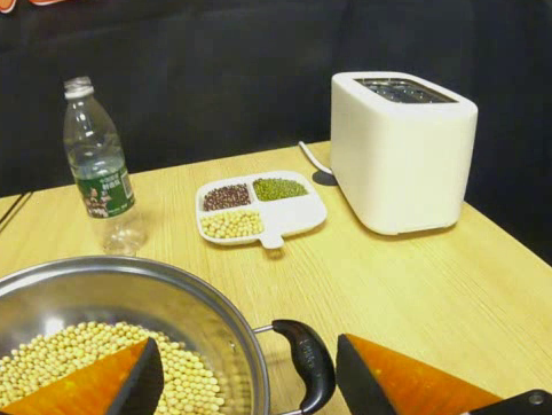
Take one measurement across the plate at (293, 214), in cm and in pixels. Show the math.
Physical span ≈ 15.1 cm
Opposite edges: (196, 219), (322, 203)
Span in pixels = √((322 - 196)² + (219 - 203)²) = 127 px
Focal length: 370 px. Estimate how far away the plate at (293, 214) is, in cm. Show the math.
Distance = focal length × physical span / span in pixels = 370 × 15.1 / 127 = 44.0 cm
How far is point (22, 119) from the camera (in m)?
0.599
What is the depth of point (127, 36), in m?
0.577
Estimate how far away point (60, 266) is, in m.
0.274
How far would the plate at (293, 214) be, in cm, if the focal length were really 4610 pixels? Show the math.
Distance = focal length × physical span / span in pixels = 4610 × 15.1 / 127 = 548.1 cm
